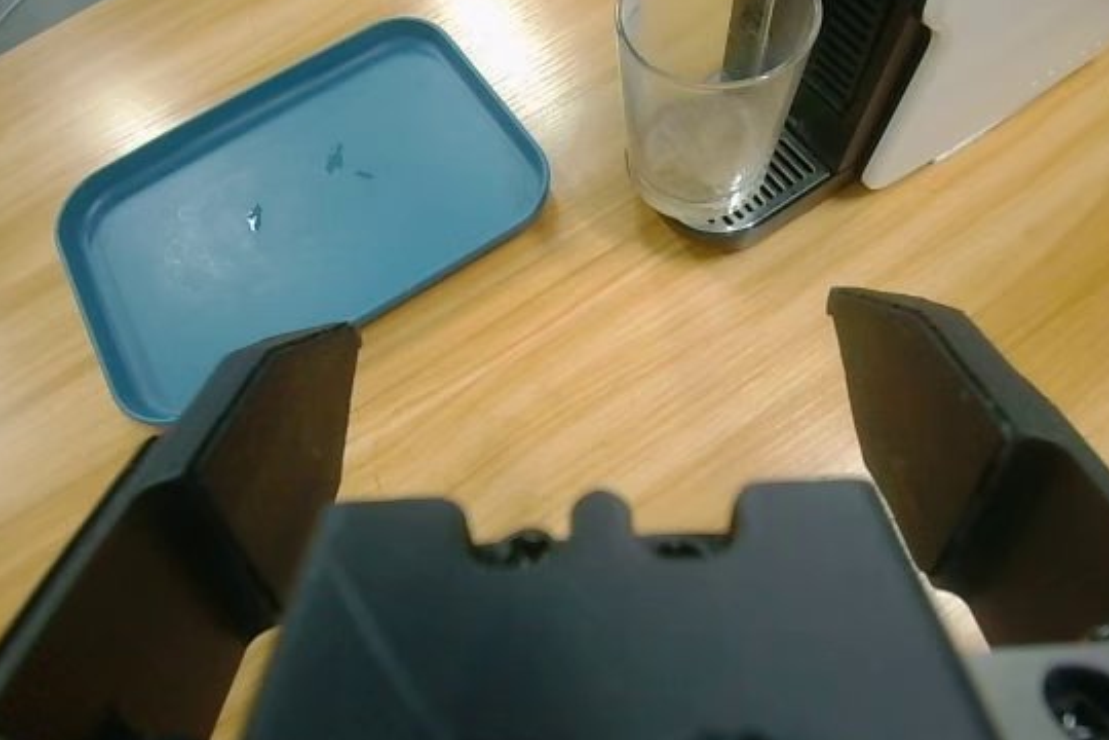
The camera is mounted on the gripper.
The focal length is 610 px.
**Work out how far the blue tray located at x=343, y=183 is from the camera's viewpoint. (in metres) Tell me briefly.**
Along the camera's viewing axis, the blue tray located at x=343, y=183 is 0.331 metres out.

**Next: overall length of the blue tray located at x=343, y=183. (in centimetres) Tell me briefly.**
From one end to the other, the blue tray located at x=343, y=183 is roughly 24.0 centimetres.

